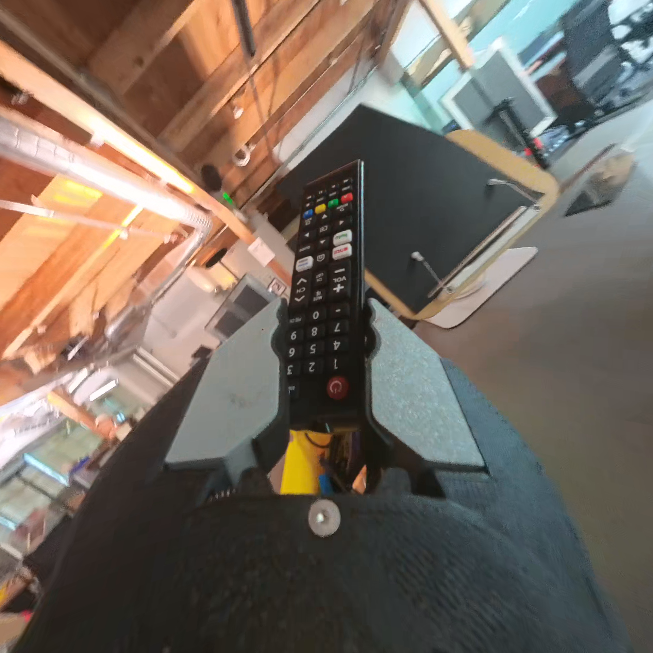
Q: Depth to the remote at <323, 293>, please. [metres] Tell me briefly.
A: It's about 0.14 m away.
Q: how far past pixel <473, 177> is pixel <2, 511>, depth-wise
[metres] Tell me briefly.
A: Around 3.89 m deeper.
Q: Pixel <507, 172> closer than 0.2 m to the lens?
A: No.
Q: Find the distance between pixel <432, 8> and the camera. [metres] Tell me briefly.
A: Looks like 4.45 m.
